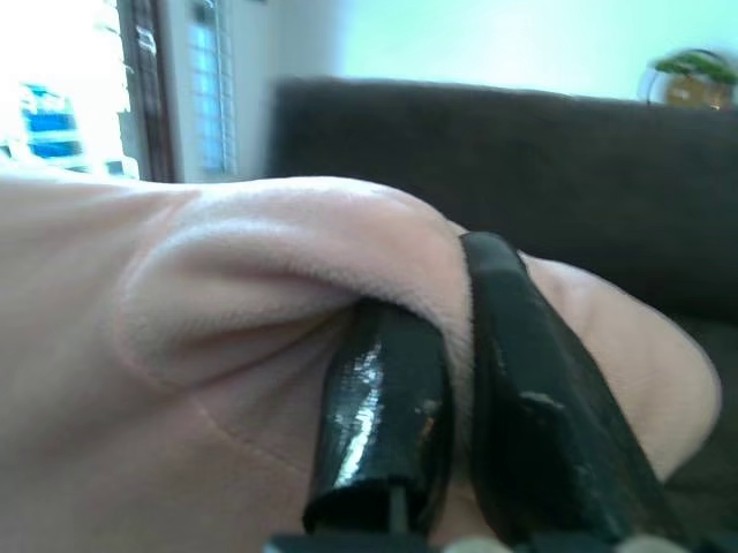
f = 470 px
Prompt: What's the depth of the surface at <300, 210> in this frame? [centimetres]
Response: about 7.4 centimetres

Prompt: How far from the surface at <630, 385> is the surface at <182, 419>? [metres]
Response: about 0.080 metres

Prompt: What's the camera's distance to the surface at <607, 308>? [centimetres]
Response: about 9.5 centimetres

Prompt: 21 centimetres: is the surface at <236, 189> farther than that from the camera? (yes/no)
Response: no

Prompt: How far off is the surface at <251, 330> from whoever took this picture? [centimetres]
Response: about 7.2 centimetres

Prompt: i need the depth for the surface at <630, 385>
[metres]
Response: about 0.083 metres

